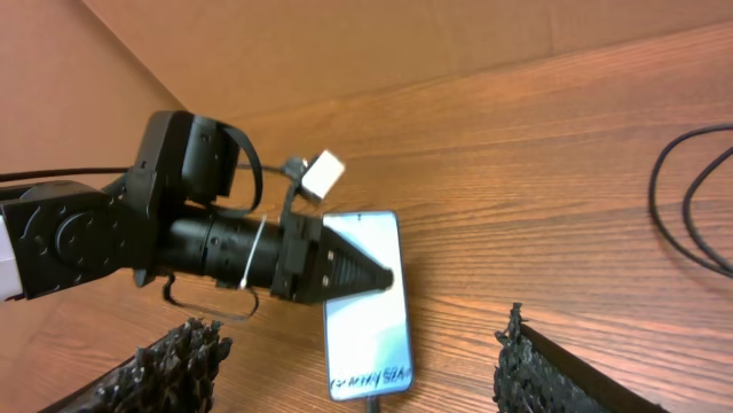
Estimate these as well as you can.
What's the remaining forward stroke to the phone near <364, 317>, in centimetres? 17.7 centimetres
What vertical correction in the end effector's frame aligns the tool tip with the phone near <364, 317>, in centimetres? down by 14.7 centimetres
